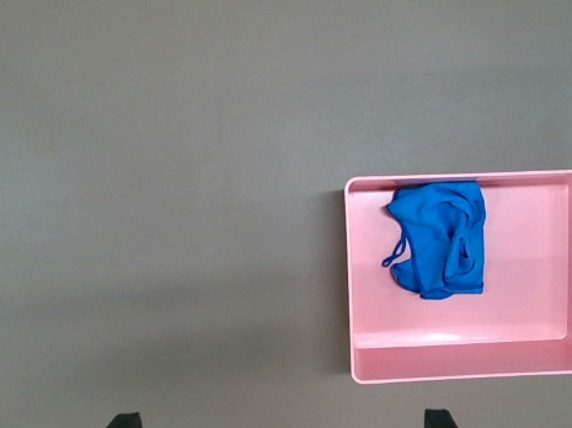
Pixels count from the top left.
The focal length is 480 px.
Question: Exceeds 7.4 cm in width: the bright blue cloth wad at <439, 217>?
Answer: yes

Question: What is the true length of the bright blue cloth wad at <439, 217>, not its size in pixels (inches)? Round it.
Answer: 6 in

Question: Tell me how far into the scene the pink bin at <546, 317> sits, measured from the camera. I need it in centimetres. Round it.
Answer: 66 cm

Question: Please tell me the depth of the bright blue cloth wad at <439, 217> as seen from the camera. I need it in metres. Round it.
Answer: 0.60 m

